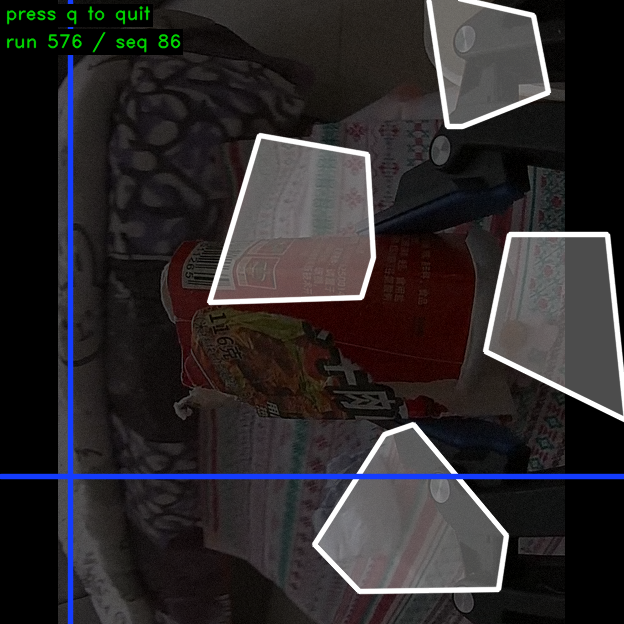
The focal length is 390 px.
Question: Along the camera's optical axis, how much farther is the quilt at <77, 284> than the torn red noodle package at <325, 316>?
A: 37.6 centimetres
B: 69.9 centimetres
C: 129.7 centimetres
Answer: A

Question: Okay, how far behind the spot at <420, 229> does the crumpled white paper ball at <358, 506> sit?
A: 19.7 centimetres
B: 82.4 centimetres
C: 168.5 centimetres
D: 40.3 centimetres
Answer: A

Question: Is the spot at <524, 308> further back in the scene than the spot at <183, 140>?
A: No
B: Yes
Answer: A

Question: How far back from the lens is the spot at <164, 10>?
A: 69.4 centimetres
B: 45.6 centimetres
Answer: B

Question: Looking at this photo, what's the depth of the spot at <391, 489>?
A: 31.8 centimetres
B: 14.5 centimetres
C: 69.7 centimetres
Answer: A

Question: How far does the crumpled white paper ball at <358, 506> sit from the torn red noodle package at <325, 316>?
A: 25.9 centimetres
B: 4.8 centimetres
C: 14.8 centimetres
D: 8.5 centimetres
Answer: A

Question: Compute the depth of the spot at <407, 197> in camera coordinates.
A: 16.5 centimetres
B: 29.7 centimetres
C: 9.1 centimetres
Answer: C

